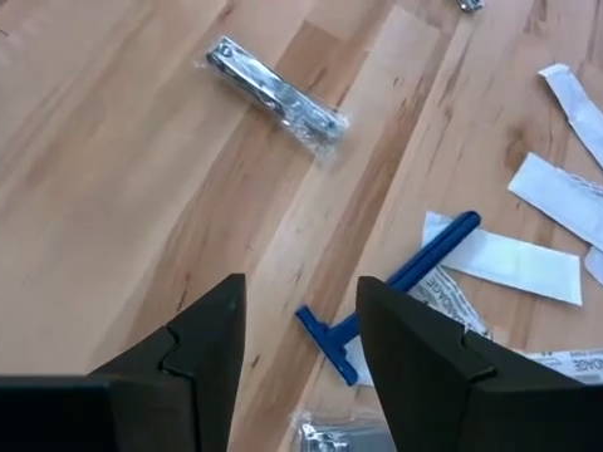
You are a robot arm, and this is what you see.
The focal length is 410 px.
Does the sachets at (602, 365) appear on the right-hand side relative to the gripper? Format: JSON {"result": true}
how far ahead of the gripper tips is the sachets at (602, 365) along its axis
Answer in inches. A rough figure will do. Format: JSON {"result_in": 3}
